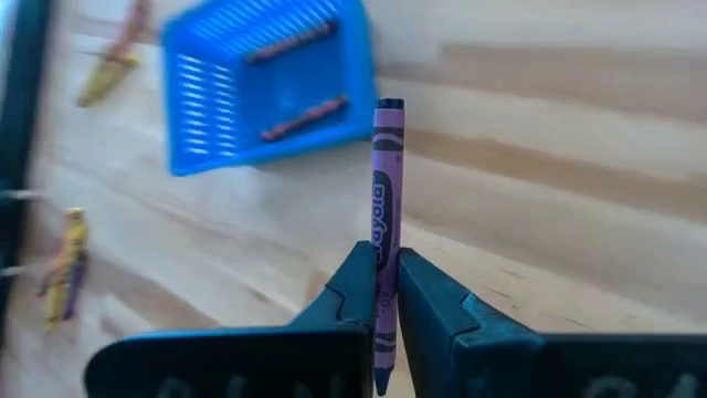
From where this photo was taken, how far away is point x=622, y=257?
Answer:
Somewhere near 17.8 cm.
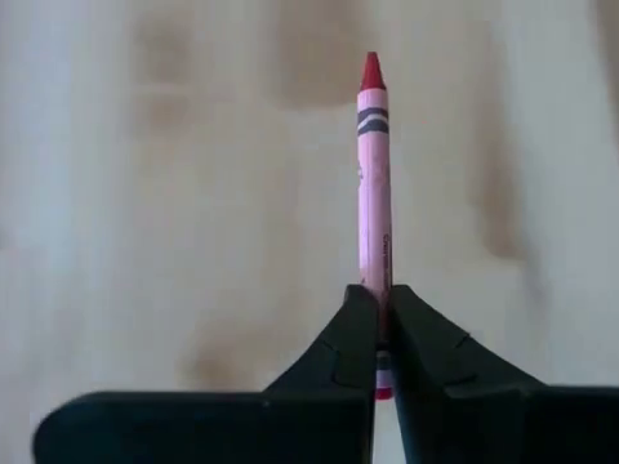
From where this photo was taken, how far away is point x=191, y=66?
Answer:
Somewhere near 15.7 cm.
